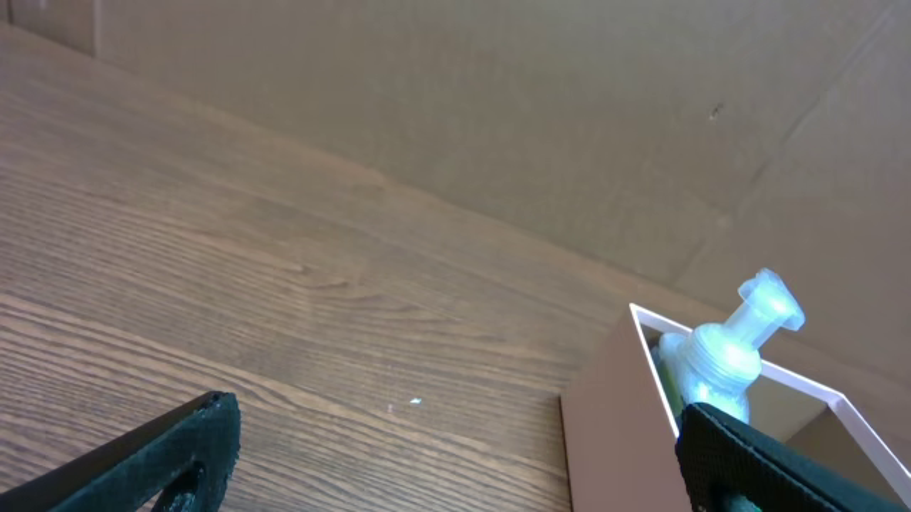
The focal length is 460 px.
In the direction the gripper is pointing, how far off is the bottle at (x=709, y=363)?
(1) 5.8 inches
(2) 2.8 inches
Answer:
1
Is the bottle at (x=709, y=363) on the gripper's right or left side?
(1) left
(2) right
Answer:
2
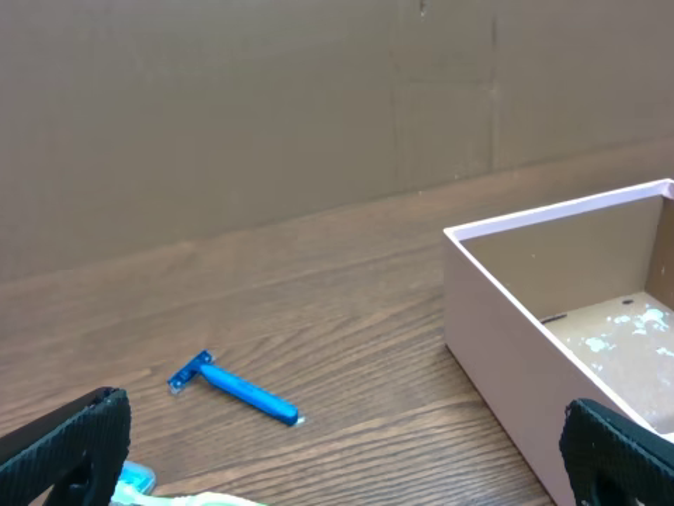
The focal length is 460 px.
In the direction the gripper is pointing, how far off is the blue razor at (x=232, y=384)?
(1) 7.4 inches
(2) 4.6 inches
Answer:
1
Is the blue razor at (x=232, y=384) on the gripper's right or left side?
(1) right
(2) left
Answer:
2
